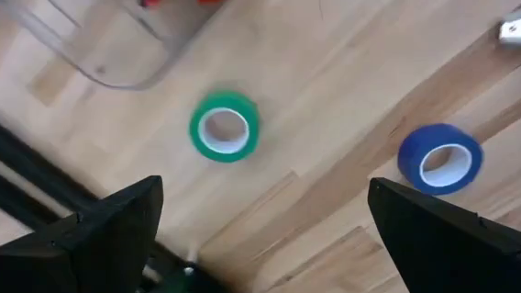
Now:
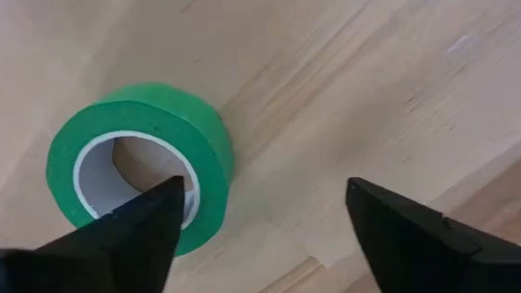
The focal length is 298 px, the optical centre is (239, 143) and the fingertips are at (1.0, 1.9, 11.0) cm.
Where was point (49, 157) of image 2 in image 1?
[190, 118]
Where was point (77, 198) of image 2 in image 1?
[199, 137]
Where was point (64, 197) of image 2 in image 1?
[194, 136]
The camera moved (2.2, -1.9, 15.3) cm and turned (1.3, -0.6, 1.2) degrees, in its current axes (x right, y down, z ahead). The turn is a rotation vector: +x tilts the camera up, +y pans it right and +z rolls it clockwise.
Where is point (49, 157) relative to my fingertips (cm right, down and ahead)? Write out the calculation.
In image 1: (190, 118)
Lens distortion: small
Corrected for the turn = (190, 118) rotated by (-1.3, 0.6, -1.2) degrees = (193, 126)
Parallax in x = 193 - 49 = 144 px
Pixels from centre = 193 - 239 = -46 px
Depth = (focal length * move right - pixels from centre * move ahead) / parallax = (298 * 2.2 - (-46) * 15.3) / 144 = (655.6 - (-703.8)) / 144 = 1359.4 / 144 = 9.4 cm
Right of the camera = (x - centre x) * depth / focal length = (49 - 239) * 9.4 / 298 = -6.0 cm
Down from the camera = (y - centre y) * depth / focal length = (157 - 143) * 9.4 / 298 = 0.4 cm
From the fingertips = (right, down, depth) - fingertips = (-6.0, 0.4, 9.4) - (1.0, 1.9, 11.0) = (-7.0, -1.5, -1.6) cm
Between the fingers? no
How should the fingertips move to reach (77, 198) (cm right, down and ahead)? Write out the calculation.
In image 1: (199, 137)
Lens distortion: small
Corrected for the turn = (199, 137) rotated by (-1.3, 0.6, -1.2) degrees = (202, 145)
Parallax in x = 202 - 77 = 125 px
Pixels from centre = 202 - 239 = -37 px
Depth = (focal length * move right - pixels from centre * move ahead) / parallax = (298 * 2.2 - (-37) * 15.3) / 125 = (655.6 - (-566.1)) / 125 = 1221.7 / 125 = 9.8 cm
Right of the camera = (x - centre x) * depth / focal length = (77 - 239) * 9.8 / 298 = -5.3 cm
Down from the camera = (y - centre y) * depth / focal length = (198 - 143) * 9.8 / 298 = 1.8 cm
From the fingertips = (right, down, depth) - fingertips = (-5.3, 1.8, 9.8) - (1.0, 1.9, 11.0) = (-6.3, -0.1, -1.2) cm
Between the fingers? no
